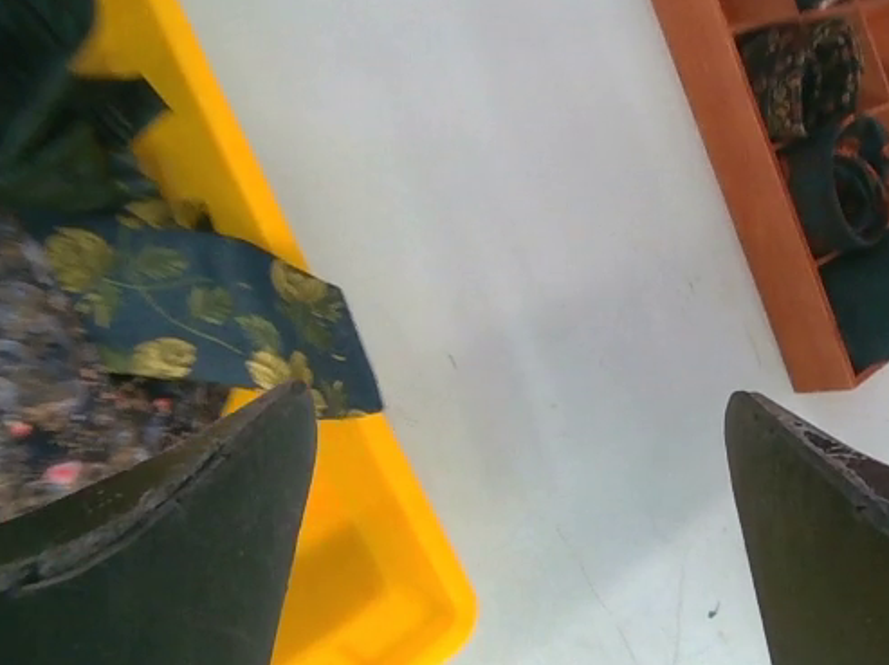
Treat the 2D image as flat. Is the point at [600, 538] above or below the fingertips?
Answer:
Below.
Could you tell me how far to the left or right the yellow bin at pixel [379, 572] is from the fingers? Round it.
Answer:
Left 6 cm.
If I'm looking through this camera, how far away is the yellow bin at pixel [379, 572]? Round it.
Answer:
Approximately 35 cm.
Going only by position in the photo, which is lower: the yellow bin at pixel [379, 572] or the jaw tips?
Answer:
The yellow bin at pixel [379, 572].
